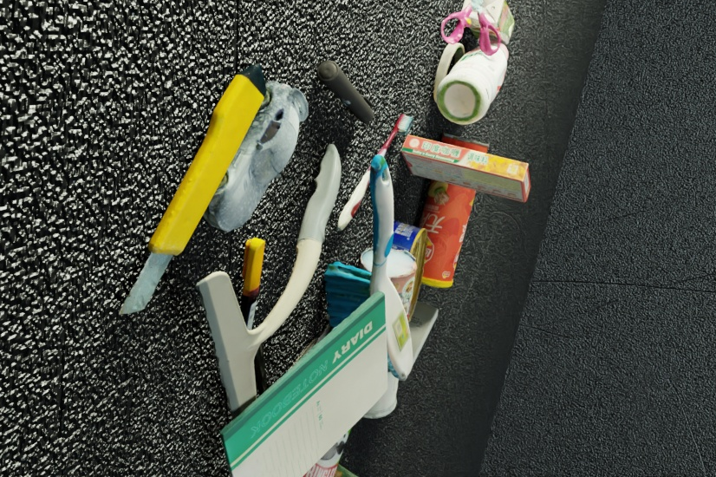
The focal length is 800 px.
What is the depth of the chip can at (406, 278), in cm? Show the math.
Opposite edges: (370, 249), (376, 418)
Actual span parallel to the image plane ≈ 21.0 cm
Span in pixels = √((376 − 370)² + (418 − 249)²) = 169 px
Depth = focal length × actual span / span in pixels = 800 × 21.0 / 169 = 99.4 cm
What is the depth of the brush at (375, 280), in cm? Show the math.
Opposite edges: (375, 155), (403, 379)
Actual span parallel to the image plane ≈ 23.4 cm
Span in pixels = √((403 − 375)² + (379 − 155)²) = 226 px
Depth = focal length × actual span / span in pixels = 800 × 23.4 / 226 = 82.8 cm
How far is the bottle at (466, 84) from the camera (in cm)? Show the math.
Opposite edges: (460, 43), (460, 124)
Actual span parallel to the image plane ≈ 10.8 cm
Span in pixels = 124 − 43 = 81 px
Depth = focal length × actual span / span in pixels = 800 × 10.8 / 81 = 106.7 cm
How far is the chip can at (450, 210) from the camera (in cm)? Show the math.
Opposite edges: (465, 140), (427, 285)
Actual span parallel to the image plane ≈ 21.8 cm
Span in pixels = √((465 − 427)² + (285 − 140)²) = 150 px
Depth = focal length × actual span / span in pixels = 800 × 21.8 / 150 = 116.3 cm
